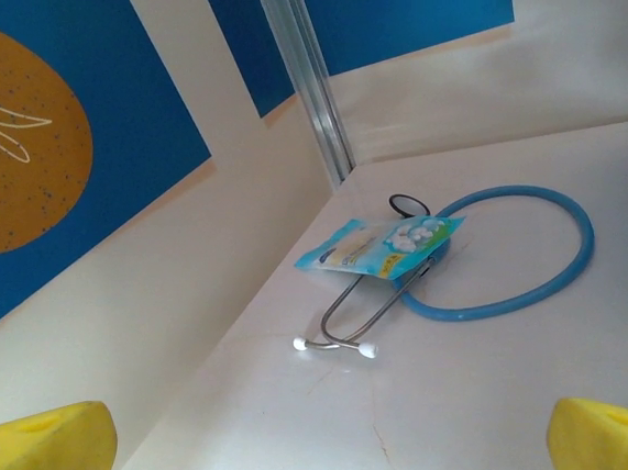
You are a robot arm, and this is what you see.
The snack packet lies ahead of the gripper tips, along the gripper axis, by 26.6 cm.
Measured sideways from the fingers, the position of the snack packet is 4.9 cm to the right.
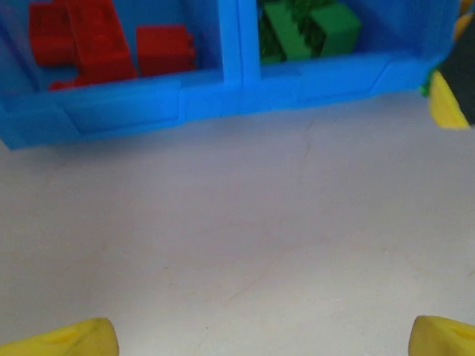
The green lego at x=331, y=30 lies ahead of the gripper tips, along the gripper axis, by 27.4 cm.
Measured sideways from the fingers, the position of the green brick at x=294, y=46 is 2.7 cm to the right.
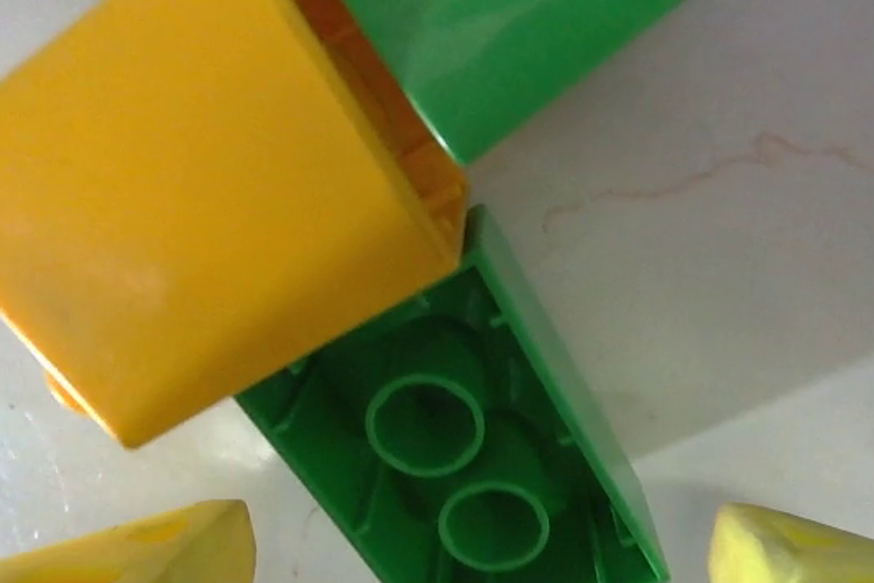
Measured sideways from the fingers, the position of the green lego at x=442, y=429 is 0.5 cm to the left.
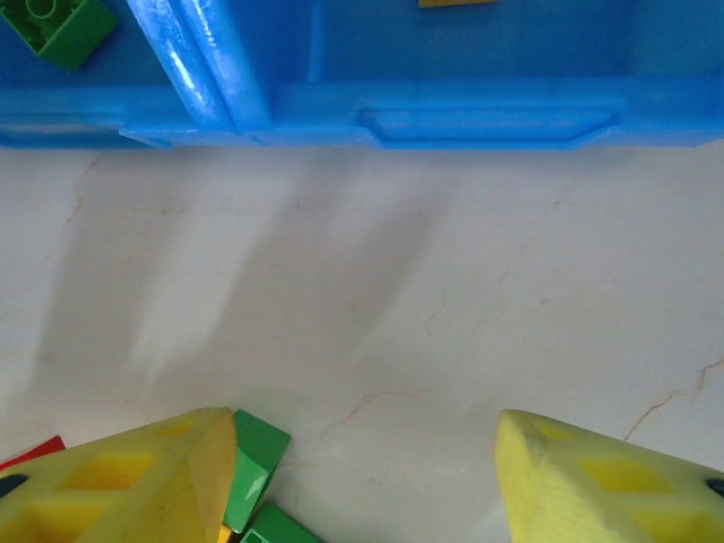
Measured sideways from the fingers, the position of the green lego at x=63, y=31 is 12.0 cm to the left.
